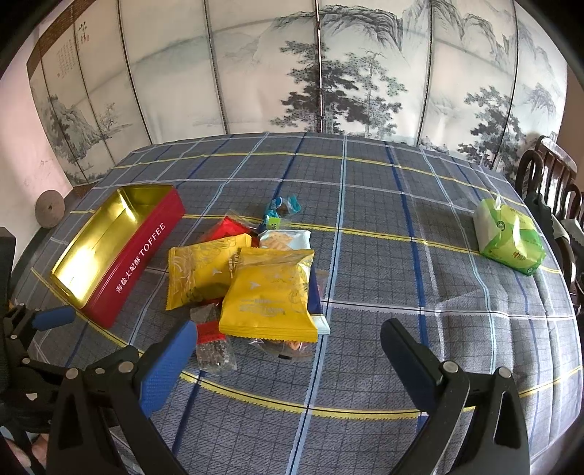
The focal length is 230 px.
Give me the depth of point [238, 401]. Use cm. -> approx. 16.3 cm
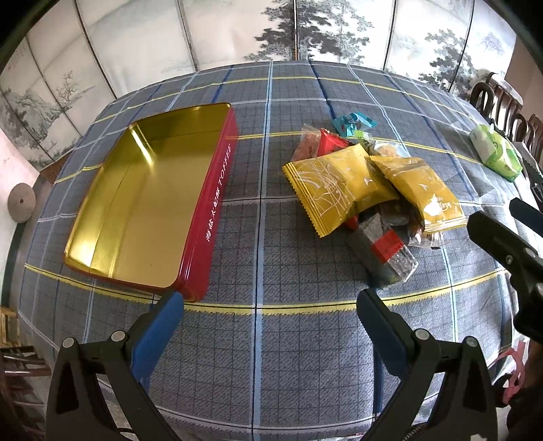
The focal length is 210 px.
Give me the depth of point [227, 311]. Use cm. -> approx. 16.6 cm
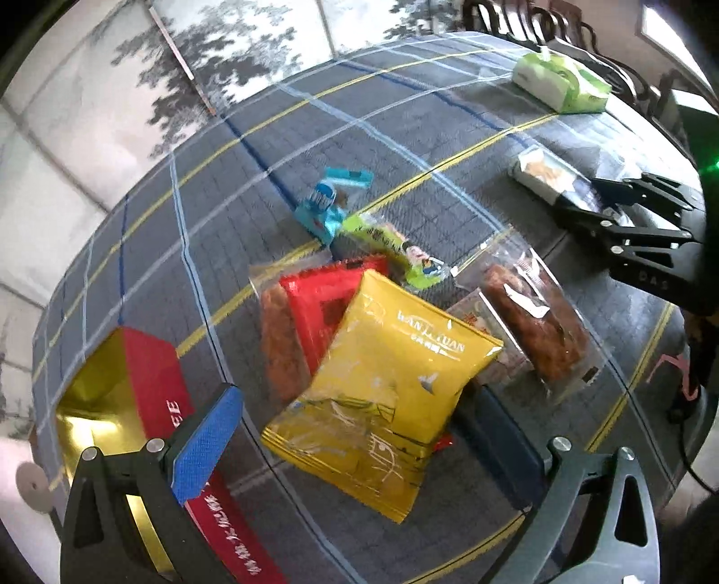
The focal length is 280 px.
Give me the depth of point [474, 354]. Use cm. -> approx. 10.9 cm
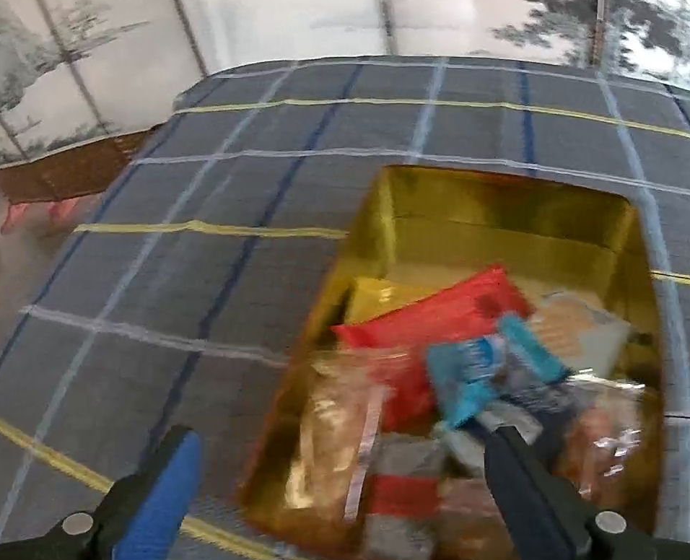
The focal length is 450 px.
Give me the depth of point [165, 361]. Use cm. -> approx. 27.9 cm
